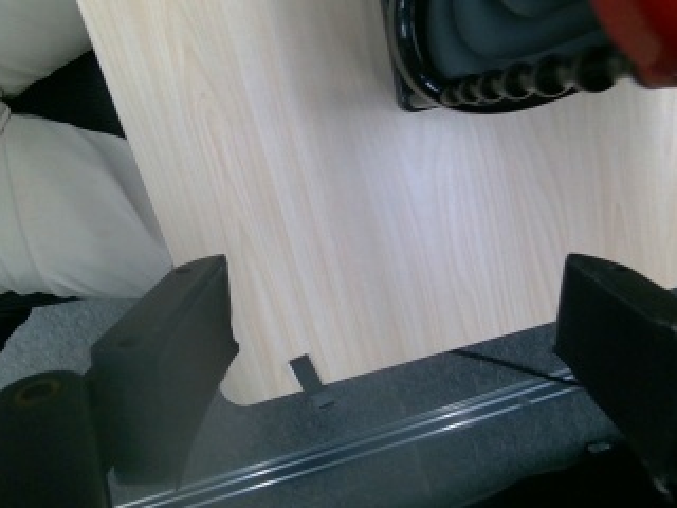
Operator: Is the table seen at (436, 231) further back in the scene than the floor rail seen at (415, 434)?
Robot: no
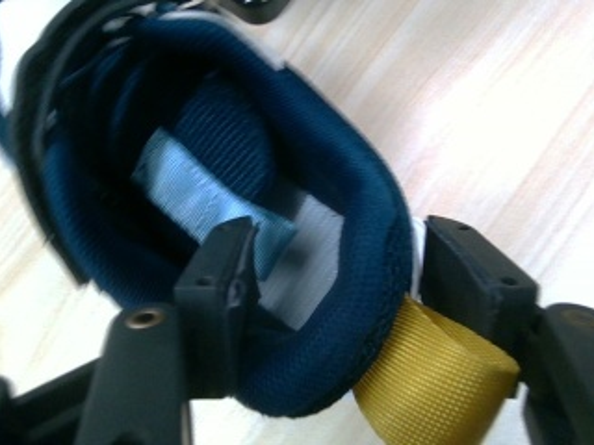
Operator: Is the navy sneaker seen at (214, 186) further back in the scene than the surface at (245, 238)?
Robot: yes
